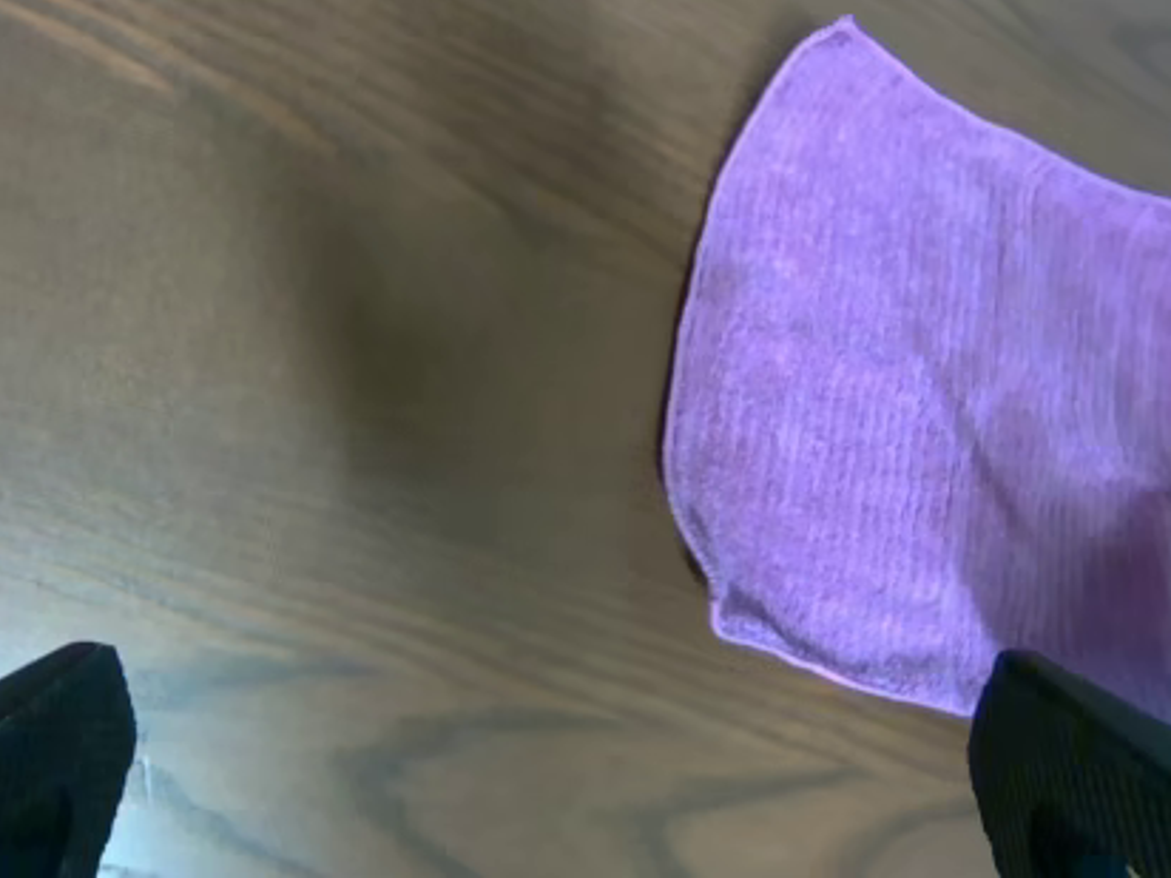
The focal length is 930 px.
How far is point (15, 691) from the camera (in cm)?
7.9
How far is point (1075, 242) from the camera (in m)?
0.484
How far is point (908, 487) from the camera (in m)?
0.424
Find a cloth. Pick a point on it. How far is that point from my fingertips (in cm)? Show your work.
Where the fingertips would meet: at (536, 694), depth ≈ 9.5 cm
Cloth: at (930, 424), depth ≈ 43.4 cm
Ahead = object depth - fingertip depth = 43.4 - 9.5 = 33.9 cm
Right of the fingertips ≈ 18.2 cm
Down from the fingertips ≈ -0.7 cm
Total distance = √(ahead² + right² + down²) = √(33.9² + 18.2² + (-0.7)²) = 38.5 cm
